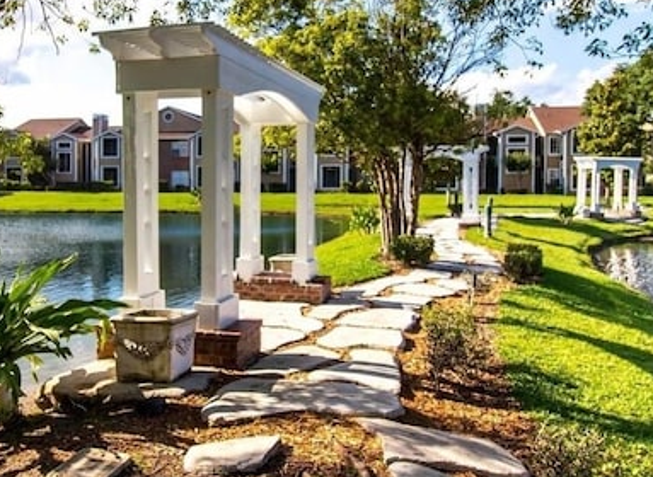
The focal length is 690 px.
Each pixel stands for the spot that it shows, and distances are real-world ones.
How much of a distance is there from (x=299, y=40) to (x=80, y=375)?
766 centimetres

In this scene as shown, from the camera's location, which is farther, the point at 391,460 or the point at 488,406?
the point at 488,406

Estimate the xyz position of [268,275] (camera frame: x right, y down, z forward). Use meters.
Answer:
(-0.75, 0.47, 8.85)

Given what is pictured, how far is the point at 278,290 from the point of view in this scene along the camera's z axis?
27.9 feet

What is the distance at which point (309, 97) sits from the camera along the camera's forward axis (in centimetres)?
857

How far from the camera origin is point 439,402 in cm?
498

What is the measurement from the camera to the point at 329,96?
11200mm

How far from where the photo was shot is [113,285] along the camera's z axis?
12.3 meters

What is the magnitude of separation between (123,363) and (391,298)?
454 centimetres

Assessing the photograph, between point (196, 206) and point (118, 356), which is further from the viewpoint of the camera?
point (196, 206)

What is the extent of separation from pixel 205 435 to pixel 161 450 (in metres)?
0.33

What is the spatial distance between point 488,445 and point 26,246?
1797cm

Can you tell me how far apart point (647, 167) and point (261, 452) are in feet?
161

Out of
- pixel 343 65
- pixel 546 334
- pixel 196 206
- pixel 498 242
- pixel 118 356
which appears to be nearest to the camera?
pixel 118 356

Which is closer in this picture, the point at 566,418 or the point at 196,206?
the point at 566,418

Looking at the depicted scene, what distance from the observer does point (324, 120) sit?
11291mm

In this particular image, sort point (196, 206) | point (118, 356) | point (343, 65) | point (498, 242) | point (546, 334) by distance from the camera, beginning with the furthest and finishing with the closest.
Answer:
point (196, 206), point (498, 242), point (343, 65), point (546, 334), point (118, 356)

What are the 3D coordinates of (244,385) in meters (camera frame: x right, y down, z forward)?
(-0.58, 1.04, 4.90)

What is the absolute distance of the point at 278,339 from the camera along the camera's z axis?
21.3 feet

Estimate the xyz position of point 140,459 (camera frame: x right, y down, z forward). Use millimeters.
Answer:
(-971, 1148, 3597)

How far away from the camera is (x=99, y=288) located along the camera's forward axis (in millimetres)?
11958

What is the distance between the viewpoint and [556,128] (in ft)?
157

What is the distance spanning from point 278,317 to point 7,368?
3.76 m
